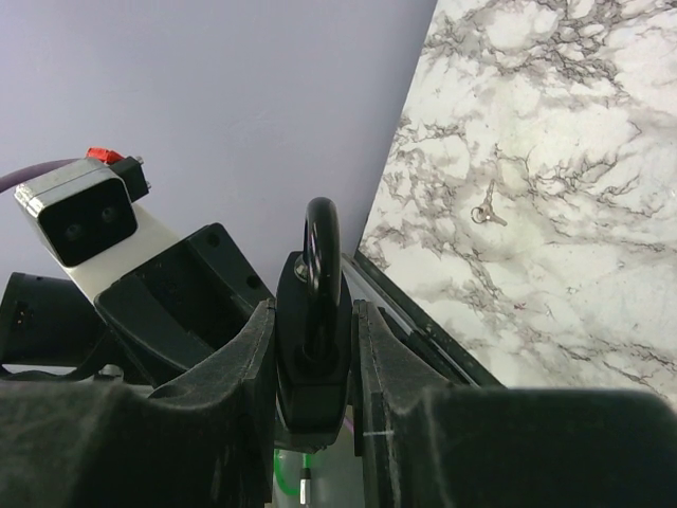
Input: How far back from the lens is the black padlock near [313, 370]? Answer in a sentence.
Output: The camera is 0.125m from the black padlock near [313, 370].
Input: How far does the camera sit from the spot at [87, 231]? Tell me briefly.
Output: Maybe 0.203m.
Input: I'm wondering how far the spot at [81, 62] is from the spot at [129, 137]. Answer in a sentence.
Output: I'd say 0.107m.
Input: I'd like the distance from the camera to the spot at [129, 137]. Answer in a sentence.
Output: It's 0.603m away.
